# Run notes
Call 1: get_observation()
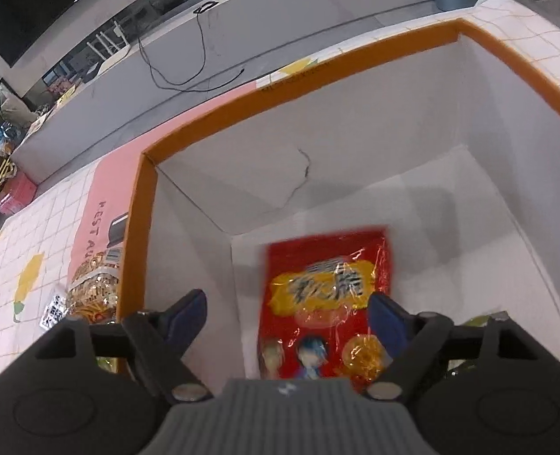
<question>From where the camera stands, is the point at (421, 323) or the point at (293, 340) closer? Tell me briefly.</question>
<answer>The point at (421, 323) is the nearer one.</answer>
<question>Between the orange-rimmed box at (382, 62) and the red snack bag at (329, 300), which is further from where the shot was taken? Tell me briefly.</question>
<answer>The red snack bag is farther.</answer>
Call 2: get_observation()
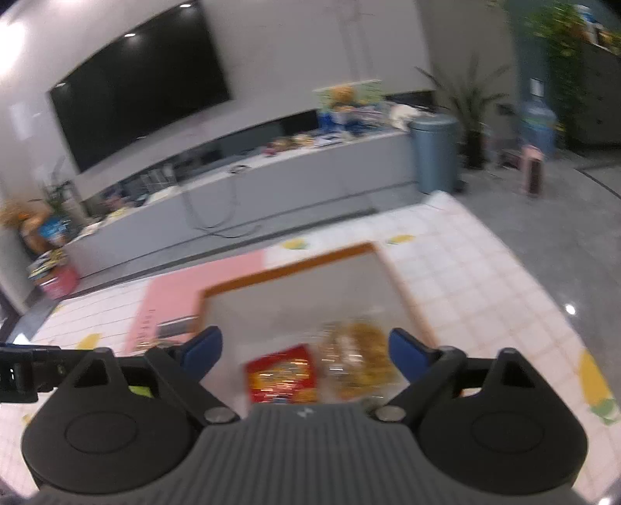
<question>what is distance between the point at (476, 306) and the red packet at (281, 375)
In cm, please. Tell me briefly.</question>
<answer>They're about 26.3 centimeters apart.</answer>
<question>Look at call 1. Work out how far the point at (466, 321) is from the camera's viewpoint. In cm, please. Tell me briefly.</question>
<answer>I'd say 16.5 centimeters.</answer>
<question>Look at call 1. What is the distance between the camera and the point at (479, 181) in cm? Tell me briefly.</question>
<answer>I'd say 20.3 centimeters.</answer>
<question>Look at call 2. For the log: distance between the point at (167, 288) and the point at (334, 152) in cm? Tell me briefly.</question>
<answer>About 112.1 centimeters apart.</answer>
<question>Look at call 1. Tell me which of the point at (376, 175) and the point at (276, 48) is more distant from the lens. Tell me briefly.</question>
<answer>The point at (276, 48) is deeper.</answer>
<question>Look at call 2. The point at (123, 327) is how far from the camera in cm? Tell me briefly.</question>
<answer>48.7 centimeters, roughly.</answer>
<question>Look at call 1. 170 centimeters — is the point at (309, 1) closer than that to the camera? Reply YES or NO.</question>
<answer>YES</answer>
